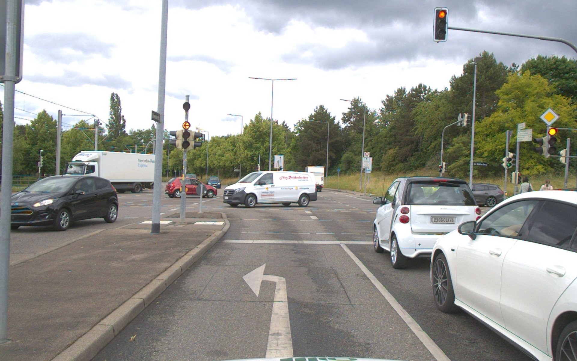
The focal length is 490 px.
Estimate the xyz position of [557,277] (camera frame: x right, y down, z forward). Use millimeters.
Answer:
(1850, 667, 3391)

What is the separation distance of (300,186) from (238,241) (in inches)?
599

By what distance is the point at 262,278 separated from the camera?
724 cm

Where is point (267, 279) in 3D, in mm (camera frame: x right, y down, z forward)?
(-385, 1456, 7264)

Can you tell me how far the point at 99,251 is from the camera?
28.8 ft

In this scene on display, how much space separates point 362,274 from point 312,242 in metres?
3.84

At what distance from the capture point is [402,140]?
77739 millimetres

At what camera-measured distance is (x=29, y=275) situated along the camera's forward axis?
6.79m

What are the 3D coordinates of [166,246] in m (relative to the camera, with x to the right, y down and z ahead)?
(-2.46, 1.28, 9.40)

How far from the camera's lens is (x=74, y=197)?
44.5 feet

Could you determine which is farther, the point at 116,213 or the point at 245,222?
the point at 245,222

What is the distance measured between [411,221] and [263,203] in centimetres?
1759

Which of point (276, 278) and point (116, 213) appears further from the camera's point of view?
point (116, 213)

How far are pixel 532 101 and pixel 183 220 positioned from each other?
50.5 m

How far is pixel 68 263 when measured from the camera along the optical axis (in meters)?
7.55

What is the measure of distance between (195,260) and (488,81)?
5814cm

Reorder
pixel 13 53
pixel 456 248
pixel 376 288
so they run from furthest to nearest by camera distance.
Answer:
pixel 376 288, pixel 456 248, pixel 13 53

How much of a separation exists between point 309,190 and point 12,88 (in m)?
23.4

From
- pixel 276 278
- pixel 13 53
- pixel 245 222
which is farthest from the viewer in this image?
pixel 245 222

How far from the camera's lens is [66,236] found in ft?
39.2

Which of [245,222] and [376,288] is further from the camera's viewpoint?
[245,222]

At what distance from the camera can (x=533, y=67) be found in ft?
221

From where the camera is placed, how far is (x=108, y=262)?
763 centimetres
